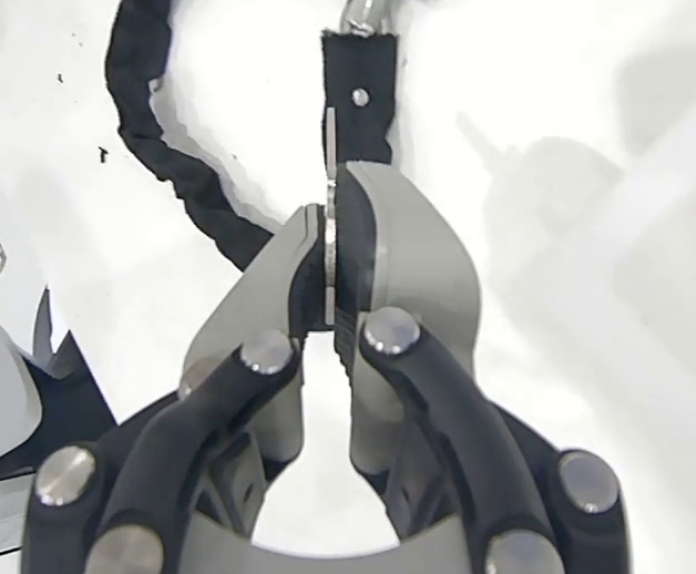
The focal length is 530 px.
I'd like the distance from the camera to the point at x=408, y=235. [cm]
10.7 centimeters
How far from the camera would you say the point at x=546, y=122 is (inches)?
7.2 inches
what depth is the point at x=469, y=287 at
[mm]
106 millimeters
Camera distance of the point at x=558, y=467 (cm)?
7.7 centimeters
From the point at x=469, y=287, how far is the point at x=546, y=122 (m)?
0.108 meters
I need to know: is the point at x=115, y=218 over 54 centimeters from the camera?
no
